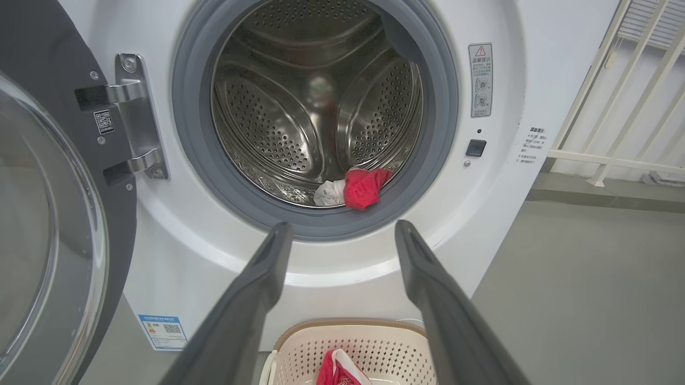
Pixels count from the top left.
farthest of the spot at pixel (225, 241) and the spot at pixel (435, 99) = spot at pixel (225, 241)
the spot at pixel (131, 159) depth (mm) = 264
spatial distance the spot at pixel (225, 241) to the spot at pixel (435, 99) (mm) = 338
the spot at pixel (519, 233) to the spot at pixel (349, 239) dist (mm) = 911
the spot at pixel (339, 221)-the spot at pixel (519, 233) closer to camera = spot at pixel (339, 221)
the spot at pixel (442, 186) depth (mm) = 361
